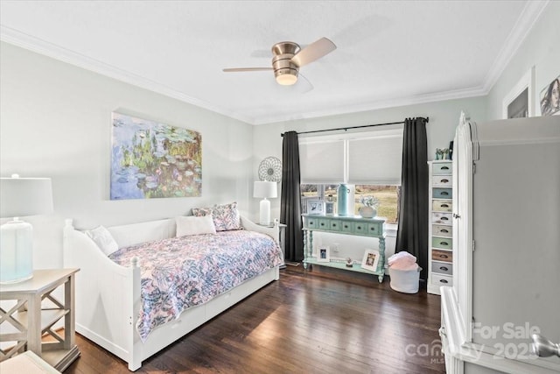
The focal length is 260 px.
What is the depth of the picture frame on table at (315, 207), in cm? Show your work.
Edges: (306, 206), (325, 206)
Real size: about 31.6 cm
Apparent size = 325 - 306 = 19 px
Distance = focal length * real size / apparent size = 260 * 31.6 / 19 = 432.4 cm
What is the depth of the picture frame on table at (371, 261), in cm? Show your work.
Edges: (373, 249), (368, 270)
Real size: about 30.5 cm
Apparent size = sqrt((373 - 368)^2 + (270 - 249)^2) = 22 px
Distance = focal length * real size / apparent size = 260 * 30.5 / 22 = 360.5 cm
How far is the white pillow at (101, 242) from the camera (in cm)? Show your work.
Edges: (93, 228), (115, 252)
Real size: about 30.9 cm
Apparent size = sqrt((115 - 93)^2 + (252 - 228)^2) = 33 px
Distance = focal length * real size / apparent size = 260 * 30.9 / 33 = 243.5 cm
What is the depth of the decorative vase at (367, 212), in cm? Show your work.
Edges: (358, 211), (376, 211)
Real size: about 27.0 cm
Apparent size = 376 - 358 = 18 px
Distance = focal length * real size / apparent size = 260 * 27.0 / 18 = 390.0 cm
